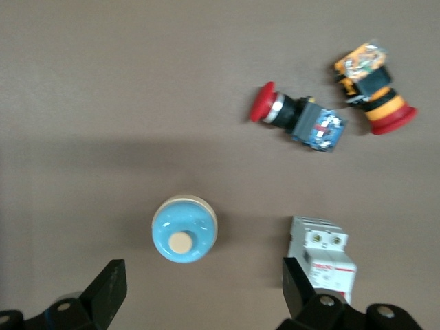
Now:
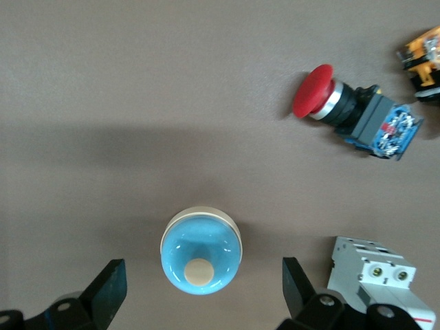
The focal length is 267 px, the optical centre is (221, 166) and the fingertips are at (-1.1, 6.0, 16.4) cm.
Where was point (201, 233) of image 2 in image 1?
[183, 214]
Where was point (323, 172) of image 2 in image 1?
[279, 164]
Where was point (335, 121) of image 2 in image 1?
[281, 124]
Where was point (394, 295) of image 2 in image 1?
[329, 255]
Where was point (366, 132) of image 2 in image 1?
[303, 131]
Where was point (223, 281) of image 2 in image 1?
[201, 251]
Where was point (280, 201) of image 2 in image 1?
[246, 188]
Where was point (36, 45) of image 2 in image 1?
[53, 74]
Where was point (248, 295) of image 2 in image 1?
[225, 266]
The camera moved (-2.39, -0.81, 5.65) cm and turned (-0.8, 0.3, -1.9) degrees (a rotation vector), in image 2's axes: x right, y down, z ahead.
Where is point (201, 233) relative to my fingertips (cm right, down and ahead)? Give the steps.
Same point in image 1: (183, 214)
Lens distortion: small
Corrected for the turn = (183, 214) rotated by (0.8, -0.3, 1.9) degrees = (180, 209)
Disparity in y = 209 - 233 = -24 px
Pixels from centre = 209 - 166 = 43 px
Depth = (focal length · move down - pixels from centre · move ahead) / disparity = (267 · (-0.81) - 43 · 5.65) / (-24) = (-216.27 - 242.95) / (-24) = -459.22 / (-24) = 19.1 cm
Right of the camera = (x - centre x) · depth / focal length = (201 - 221) · 19.1 / 267 = -1.4 cm
Down from the camera = (y - centre y) · depth / focal length = (233 - 166) · 19.1 / 267 = 4.8 cm
Offset = (right, down, depth) - fingertips = (-1.4, 4.8, 19.1) - (-1.1, 6.0, 16.4) = (-0.3, -1.2, 2.7) cm
Between the fingers? no
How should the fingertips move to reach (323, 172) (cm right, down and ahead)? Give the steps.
Same point in image 1: (279, 164)
Lens distortion: small
Corrected for the turn = (279, 164) rotated by (0.8, -0.3, 1.9) degrees = (278, 162)
Disparity in x = 278 - 323 = -45 px
Pixels from centre = 278 - 221 = 57 px
Depth = (focal length · move right - pixels from centre · move ahead) / disparity = (267 · (-2.39) - 57 · 5.65) / (-45) = (-638.13 - 322.05) / (-45) = -960.18 / (-45) = 21.3 cm
Right of the camera = (x - centre x) · depth / focal length = (323 - 221) · 21.3 / 267 = 8.1 cm
Down from the camera = (y - centre y) · depth / focal length = (172 - 166) · 21.3 / 267 = 0.5 cm
Offset = (right, down, depth) - fingertips = (8.1, 0.5, 21.3) - (-1.1, 6.0, 16.4) = (9.2, -5.5, 4.9) cm
Between the fingers? no
